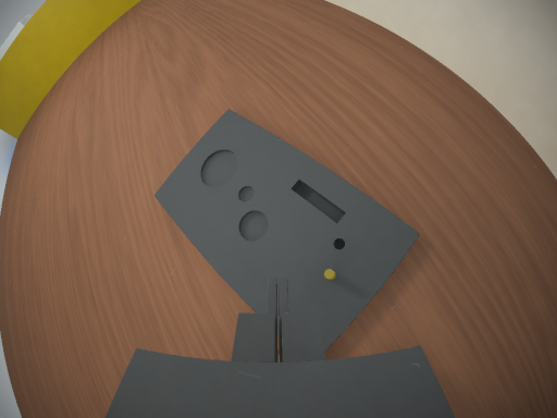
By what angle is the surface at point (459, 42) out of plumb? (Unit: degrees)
0
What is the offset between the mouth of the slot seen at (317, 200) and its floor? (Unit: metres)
0.01
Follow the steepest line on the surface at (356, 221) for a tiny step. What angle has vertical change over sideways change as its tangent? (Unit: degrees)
0
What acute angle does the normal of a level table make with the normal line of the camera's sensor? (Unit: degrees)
25
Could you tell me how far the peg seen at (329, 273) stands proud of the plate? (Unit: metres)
0.02
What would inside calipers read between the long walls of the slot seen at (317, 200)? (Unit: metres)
0.01
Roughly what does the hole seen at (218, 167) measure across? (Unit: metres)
0.04
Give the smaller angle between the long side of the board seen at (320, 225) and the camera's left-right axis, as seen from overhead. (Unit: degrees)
42
